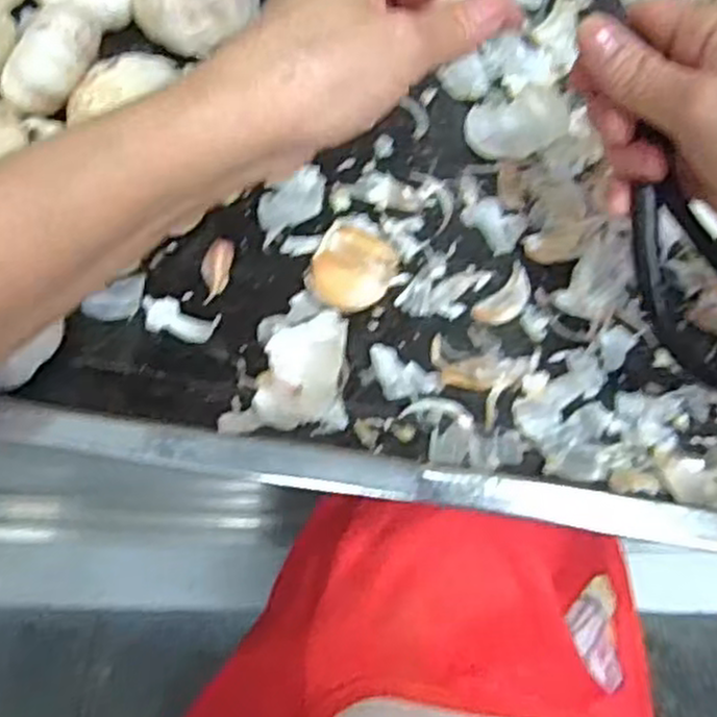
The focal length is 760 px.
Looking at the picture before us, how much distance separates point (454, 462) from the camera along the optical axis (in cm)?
32.2

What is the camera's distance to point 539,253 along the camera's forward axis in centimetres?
34.8

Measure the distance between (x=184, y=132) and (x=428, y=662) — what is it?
0.290m

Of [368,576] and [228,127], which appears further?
[368,576]

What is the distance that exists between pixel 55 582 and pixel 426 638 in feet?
2.313

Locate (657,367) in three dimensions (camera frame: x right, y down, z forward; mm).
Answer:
(130, 0, 332)

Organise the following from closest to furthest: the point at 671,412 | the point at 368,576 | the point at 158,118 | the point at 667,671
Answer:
the point at 158,118
the point at 671,412
the point at 368,576
the point at 667,671

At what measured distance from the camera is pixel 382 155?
37.3 cm

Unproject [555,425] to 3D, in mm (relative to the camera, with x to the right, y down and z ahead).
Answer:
(82, 23, 326)

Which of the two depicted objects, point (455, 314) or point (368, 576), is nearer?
point (455, 314)

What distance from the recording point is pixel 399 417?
32.9cm

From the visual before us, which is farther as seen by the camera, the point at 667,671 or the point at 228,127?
the point at 667,671

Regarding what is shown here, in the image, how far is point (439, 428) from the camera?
1.079ft

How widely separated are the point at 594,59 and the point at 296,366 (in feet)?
0.567

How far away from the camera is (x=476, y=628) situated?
1.357 feet

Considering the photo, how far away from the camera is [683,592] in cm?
97.1

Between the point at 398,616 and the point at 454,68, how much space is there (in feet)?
0.909

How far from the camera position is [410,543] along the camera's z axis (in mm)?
418

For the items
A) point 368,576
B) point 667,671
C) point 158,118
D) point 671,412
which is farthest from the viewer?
point 667,671

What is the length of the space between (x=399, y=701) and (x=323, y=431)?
0.481ft

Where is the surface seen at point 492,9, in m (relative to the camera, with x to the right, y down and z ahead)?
(0.049, -0.128, 0.255)

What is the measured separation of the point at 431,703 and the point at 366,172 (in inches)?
10.02

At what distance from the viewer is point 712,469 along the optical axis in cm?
31.5
